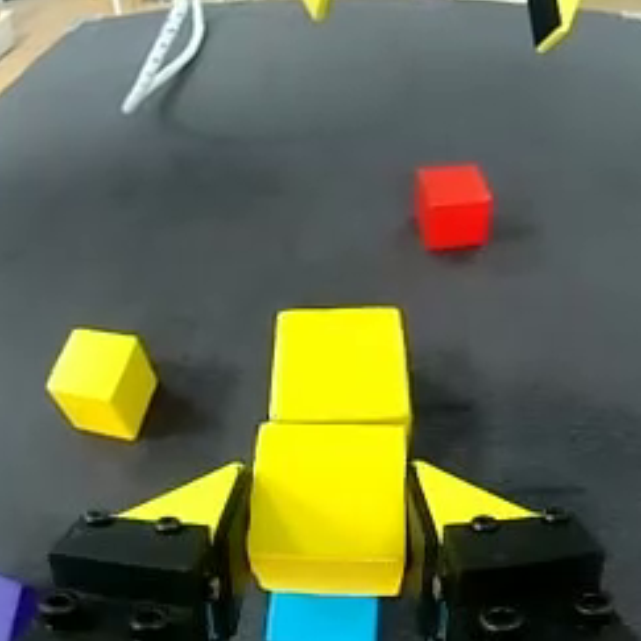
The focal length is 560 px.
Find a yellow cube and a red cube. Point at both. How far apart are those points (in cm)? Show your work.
Yellow cube: at (104, 381), depth ≈ 18.8 cm
Red cube: at (455, 207), depth ≈ 26.0 cm
Difference in the image plane ≈ 15.6 cm
Depth difference = 26.0 - 18.8 = 7.2 cm
Total distance = √(difference in the image plane² + depth difference²) = √(15.6² + 7.2²) = 17.2 cm
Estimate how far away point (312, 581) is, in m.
0.092
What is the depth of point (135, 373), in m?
0.203
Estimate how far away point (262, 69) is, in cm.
42.6
